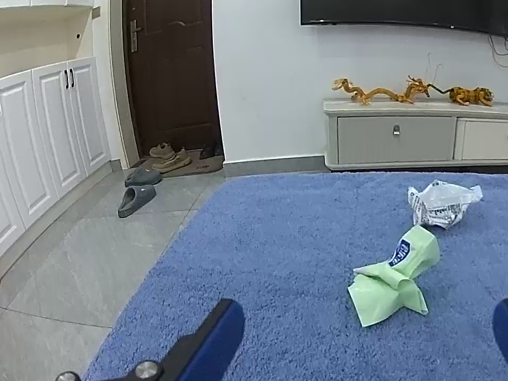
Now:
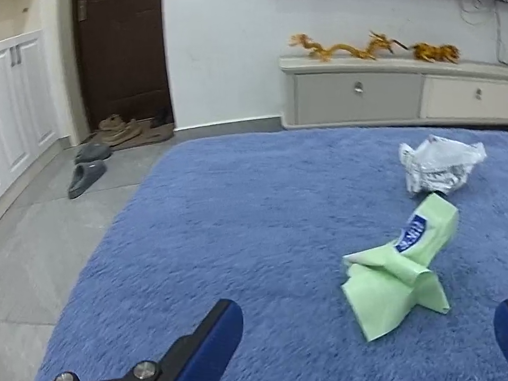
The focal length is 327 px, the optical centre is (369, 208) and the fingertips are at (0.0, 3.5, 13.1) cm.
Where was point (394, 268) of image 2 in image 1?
[385, 277]
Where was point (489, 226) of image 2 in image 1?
[477, 254]
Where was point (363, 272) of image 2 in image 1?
[365, 280]
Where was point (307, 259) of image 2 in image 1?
[328, 272]
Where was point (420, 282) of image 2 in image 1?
[403, 287]
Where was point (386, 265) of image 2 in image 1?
[380, 274]
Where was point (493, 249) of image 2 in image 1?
[476, 271]
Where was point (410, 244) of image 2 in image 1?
[399, 261]
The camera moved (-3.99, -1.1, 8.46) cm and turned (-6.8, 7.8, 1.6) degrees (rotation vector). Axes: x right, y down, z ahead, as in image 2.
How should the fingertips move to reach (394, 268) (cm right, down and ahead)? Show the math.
In image 1: (385, 277)
Lens distortion: small
Corrected for the turn = (385, 277) rotated by (6.8, -7.8, -1.6) degrees = (342, 237)
Disparity in x = 342 - 394 = -52 px
Pixels from centre = 342 - 369 = -27 px
Depth = (focal length * move right - pixels from centre * move ahead) / disparity = (327 * (-3.99) - (-27) * 8.46) / (-52) = (-1304.73 - (-228.42)) / (-52) = -1076.31 / (-52) = 20.7 cm
Right of the camera = (x - centre x) * depth / focal length = (394 - 369) * 20.7 / 327 = 1.6 cm
Down from the camera = (y - centre y) * depth / focal length = (268 - 208) * 20.7 / 327 = 3.8 cm
From the fingertips = (right, down, depth) - fingertips = (1.6, 3.8, 20.7) - (0.0, 3.5, 13.1) = (1.6, 0.3, 7.6) cm
Between the fingers? no
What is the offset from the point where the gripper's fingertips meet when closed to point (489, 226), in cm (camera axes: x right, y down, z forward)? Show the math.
In image 1: (477, 254)
Lens distortion: small
Corrected for the turn = (477, 254) rotated by (6.8, -7.8, -1.6) degrees = (429, 212)
Disparity in x = 429 - 489 = -60 px
Pixels from centre = 429 - 369 = 60 px
Depth = (focal length * move right - pixels from centre * move ahead) / disparity = (327 * (-3.99) - 60 * 8.46) / (-60) = (-1304.73 - 507.6) / (-60) = -1812.33 / (-60) = 30.2 cm
Right of the camera ~ 11.7 cm
Down from the camera ~ 1.8 cm
From the fingertips = (right, down, depth) - fingertips = (11.7, 1.8, 30.2) - (0.0, 3.5, 13.1) = (11.7, -1.7, 17.1) cm
Between the fingers? no
